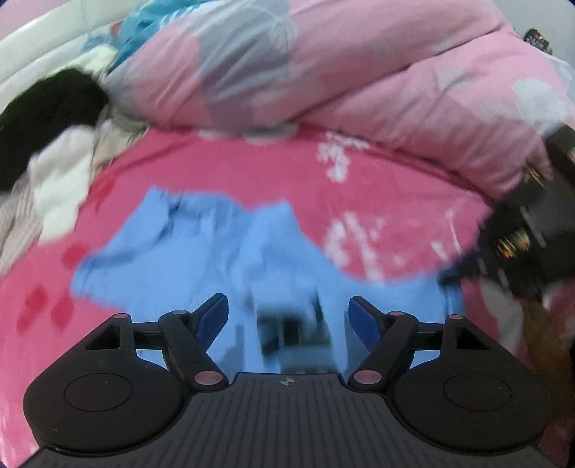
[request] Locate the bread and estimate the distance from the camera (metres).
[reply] I don't see any bread in this image.
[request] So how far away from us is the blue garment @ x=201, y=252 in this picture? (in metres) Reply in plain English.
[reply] From the lens, the blue garment @ x=201, y=252 is about 0.286 meters away.
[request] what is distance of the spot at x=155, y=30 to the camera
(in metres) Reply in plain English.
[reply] Seen from the camera, the spot at x=155, y=30 lies at a depth of 0.354 meters.
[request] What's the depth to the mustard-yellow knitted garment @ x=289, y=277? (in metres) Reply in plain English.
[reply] I can't find the mustard-yellow knitted garment in this picture.
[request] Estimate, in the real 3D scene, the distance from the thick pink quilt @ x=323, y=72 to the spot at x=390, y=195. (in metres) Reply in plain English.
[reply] In the real scene, the thick pink quilt @ x=323, y=72 and the spot at x=390, y=195 are separated by 0.192 meters, point to point.
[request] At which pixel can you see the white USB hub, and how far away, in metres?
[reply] I can't answer that: there isn't a white USB hub in the photo.
